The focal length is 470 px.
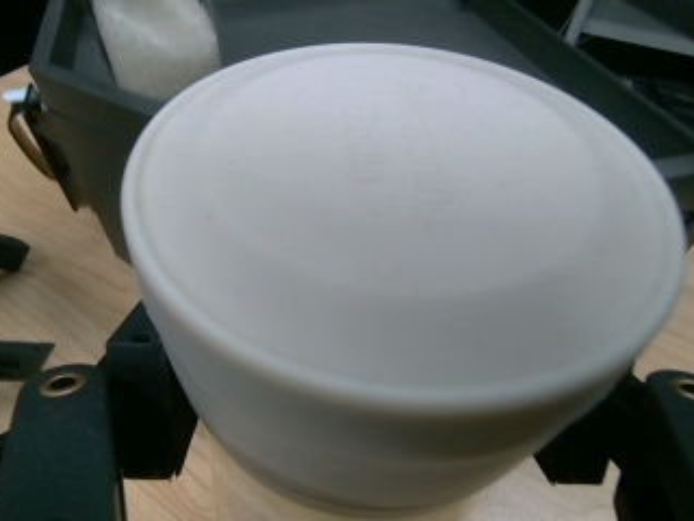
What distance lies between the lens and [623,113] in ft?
0.669

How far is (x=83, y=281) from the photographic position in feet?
0.799

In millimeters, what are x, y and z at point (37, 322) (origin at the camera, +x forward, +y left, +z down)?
(224, 156, 31)

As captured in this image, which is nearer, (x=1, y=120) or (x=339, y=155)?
(x=339, y=155)

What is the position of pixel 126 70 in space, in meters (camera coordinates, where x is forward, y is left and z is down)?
(0.198, 0.097, -0.083)

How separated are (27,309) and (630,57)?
2.013 metres

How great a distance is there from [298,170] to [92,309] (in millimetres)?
215

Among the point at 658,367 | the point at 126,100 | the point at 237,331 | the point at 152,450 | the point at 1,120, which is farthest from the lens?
the point at 1,120

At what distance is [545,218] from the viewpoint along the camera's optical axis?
0.059 metres

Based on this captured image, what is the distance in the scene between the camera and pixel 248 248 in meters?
0.052

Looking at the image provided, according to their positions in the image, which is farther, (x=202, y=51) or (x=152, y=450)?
(x=202, y=51)

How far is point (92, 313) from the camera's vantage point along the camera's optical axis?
22.9 centimetres

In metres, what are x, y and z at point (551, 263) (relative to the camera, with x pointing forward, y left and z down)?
(0.055, -0.023, 0.000)

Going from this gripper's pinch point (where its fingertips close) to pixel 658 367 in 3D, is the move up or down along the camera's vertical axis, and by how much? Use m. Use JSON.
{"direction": "down", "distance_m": 0.044}

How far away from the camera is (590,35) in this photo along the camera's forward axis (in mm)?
1651

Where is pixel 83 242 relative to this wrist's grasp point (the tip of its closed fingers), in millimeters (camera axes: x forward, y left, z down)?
(152, 154, -17)

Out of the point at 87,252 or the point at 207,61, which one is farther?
the point at 87,252

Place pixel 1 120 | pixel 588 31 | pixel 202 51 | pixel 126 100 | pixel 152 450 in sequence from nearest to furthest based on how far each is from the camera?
pixel 152 450 → pixel 126 100 → pixel 202 51 → pixel 1 120 → pixel 588 31

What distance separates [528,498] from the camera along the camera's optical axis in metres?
0.184

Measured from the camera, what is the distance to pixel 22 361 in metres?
0.187

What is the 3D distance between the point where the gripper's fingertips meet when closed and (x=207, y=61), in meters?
0.147

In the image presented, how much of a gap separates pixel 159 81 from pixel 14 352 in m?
0.131

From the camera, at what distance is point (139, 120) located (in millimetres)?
174

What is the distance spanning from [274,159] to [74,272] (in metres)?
0.235

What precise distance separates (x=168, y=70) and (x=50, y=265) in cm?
13.3

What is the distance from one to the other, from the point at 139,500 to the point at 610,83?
25.4 cm

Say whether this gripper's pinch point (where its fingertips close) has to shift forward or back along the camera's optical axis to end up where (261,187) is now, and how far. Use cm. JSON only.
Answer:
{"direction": "back", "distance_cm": 5.5}
